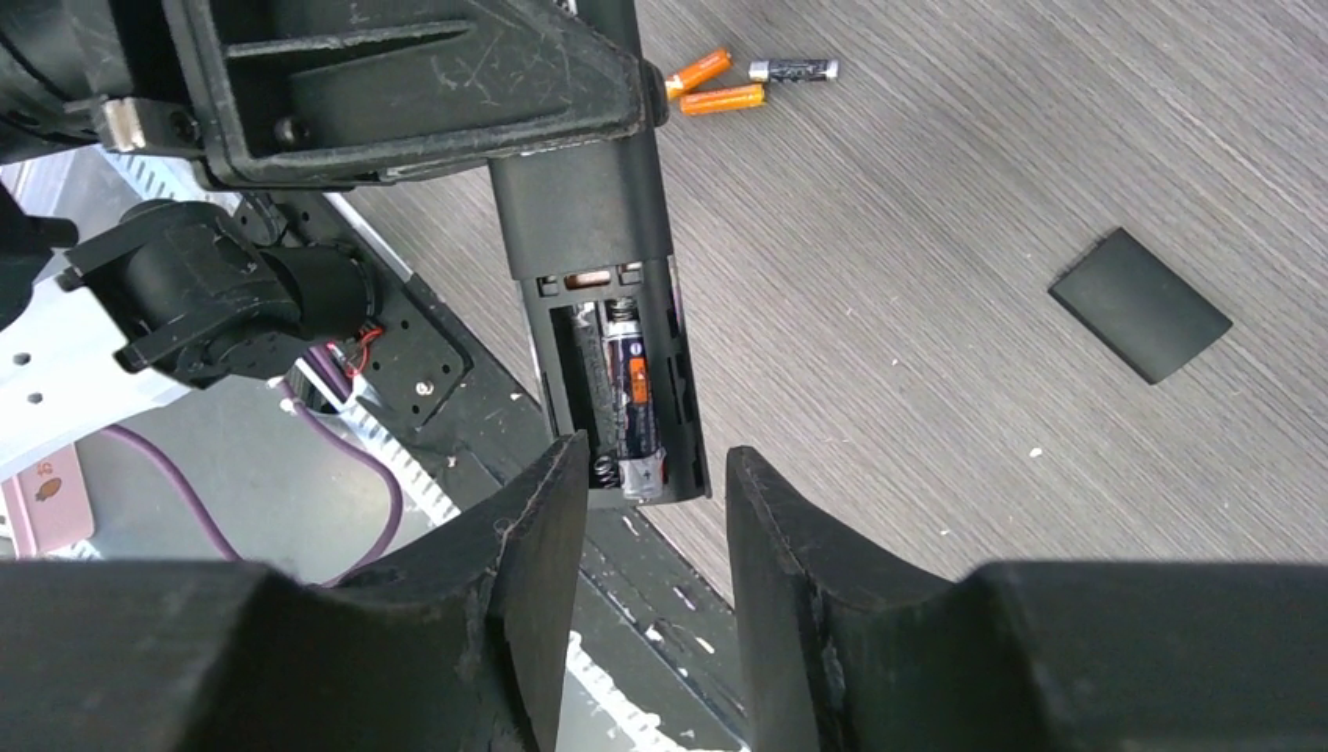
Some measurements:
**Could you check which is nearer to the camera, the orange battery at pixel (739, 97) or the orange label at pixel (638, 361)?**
The orange label is nearer the lens.

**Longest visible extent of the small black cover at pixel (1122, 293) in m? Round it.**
Somewhere around 0.06 m.

